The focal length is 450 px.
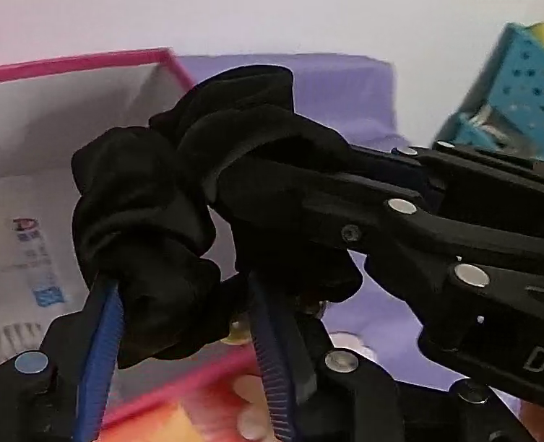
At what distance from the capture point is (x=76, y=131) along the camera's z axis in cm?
25.0

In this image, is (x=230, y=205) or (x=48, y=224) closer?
(x=230, y=205)

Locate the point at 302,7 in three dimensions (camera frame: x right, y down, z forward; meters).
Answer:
(0.034, -0.193, 0.375)

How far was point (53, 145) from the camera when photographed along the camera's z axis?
0.815 feet

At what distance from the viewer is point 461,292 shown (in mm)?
77

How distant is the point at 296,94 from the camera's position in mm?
420

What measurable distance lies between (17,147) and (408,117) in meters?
0.620

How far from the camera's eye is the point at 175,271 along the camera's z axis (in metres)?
0.107

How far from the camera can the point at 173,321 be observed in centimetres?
11.0

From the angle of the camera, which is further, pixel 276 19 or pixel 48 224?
pixel 276 19

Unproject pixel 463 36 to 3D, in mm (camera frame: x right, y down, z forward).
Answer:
(308, -268, 602)

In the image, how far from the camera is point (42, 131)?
9.23 inches

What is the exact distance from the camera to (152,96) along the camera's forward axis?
0.262m

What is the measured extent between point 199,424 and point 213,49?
0.947ft

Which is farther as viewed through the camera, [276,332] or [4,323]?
[4,323]

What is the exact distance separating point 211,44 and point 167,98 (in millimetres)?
119

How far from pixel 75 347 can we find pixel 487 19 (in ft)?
2.434
